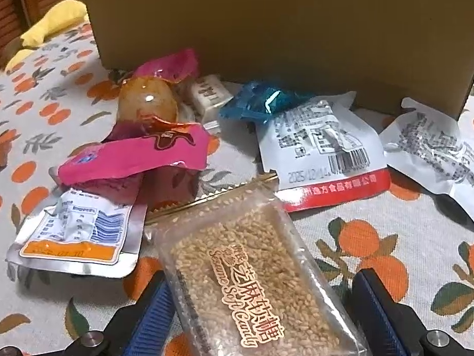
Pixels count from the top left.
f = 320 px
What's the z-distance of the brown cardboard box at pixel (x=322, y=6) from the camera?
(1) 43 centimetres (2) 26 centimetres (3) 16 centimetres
(3)
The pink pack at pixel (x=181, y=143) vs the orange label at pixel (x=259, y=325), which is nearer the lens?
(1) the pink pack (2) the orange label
(2)
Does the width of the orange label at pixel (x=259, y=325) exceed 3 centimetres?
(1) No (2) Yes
(1)
